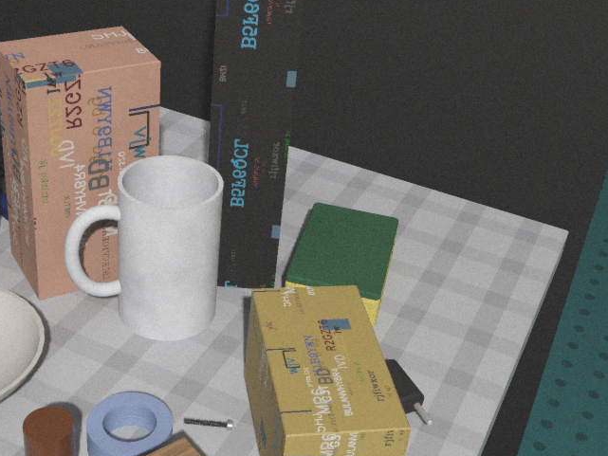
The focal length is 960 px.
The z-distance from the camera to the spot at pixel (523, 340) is 70 cm.
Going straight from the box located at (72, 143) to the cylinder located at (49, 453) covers 21 cm.
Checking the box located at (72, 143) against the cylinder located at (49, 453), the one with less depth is the cylinder.
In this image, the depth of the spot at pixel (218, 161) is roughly 66 cm.
